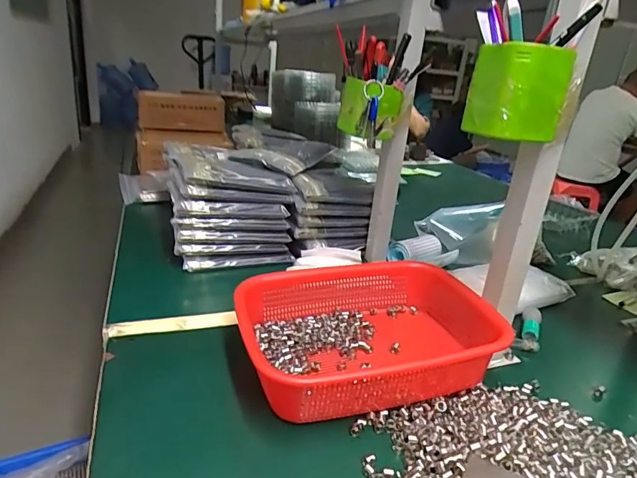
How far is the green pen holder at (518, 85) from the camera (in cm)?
41.3
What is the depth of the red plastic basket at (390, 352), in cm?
50.8
